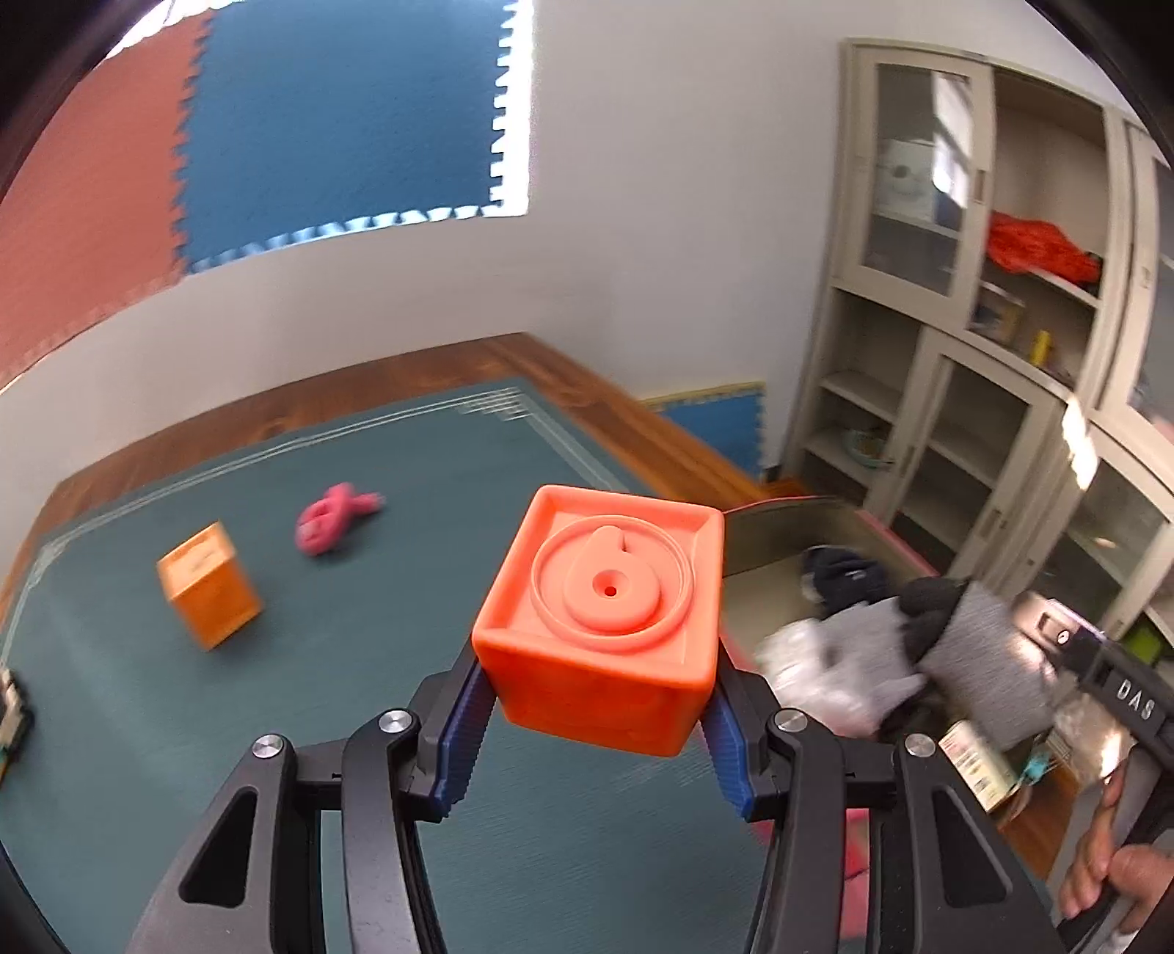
If you scanned the image starting at its right edge, which would you reach last, the orange cube located at (596, 621) or the pink toy?
the pink toy
If the photo were mistakenly rotated 180 degrees and then flipped top-to-bottom, which side of centre would the pink toy be on, right or left?
right
Assuming the orange cube located at (596, 621) and the pink toy were identical in real size, which would cover fewer pixels, the pink toy or the orange cube located at (596, 621)?
the pink toy
If a depth image from this camera shows near things brighter, would the orange cube located at (596, 621) appear darker than the pink toy?
no
